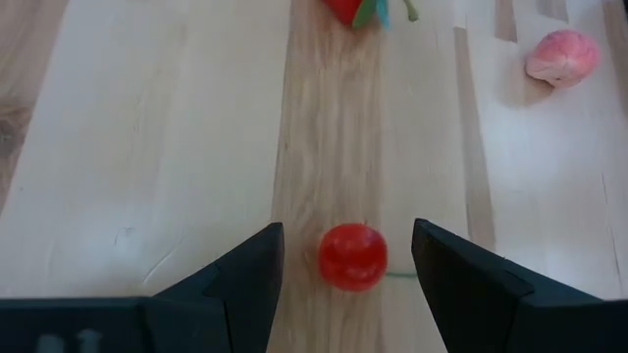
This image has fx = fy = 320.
What gripper opening do I need for the small red cherry (cm)? Tell me briefly.
=> Best guess: 2.4 centimetres.
What's the distance to the small red cherry from the camera position (cm)? Tell me briefly.
=> About 11.0 centimetres from the camera.
